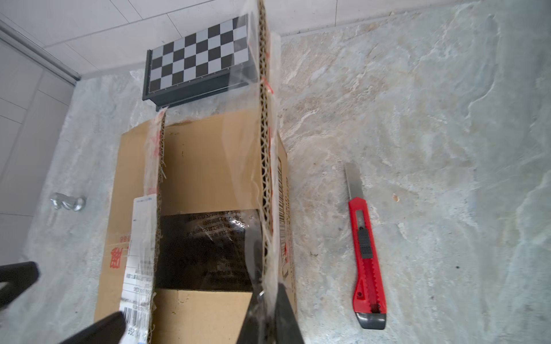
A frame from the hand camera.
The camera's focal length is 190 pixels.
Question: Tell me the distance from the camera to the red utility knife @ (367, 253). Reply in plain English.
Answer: Estimated at 0.254m.

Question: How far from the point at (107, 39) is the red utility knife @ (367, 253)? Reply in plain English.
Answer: approx 0.686m

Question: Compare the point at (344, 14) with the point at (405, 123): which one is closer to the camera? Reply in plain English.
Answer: The closer one is the point at (405, 123).

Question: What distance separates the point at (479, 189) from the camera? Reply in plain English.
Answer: About 0.251m from the camera.

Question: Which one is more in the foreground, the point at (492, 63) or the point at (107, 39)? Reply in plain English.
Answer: The point at (492, 63) is closer to the camera.

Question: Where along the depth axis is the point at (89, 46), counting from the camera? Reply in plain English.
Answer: It's about 0.483m away.

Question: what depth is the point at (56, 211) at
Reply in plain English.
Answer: Somewhere near 0.451m.

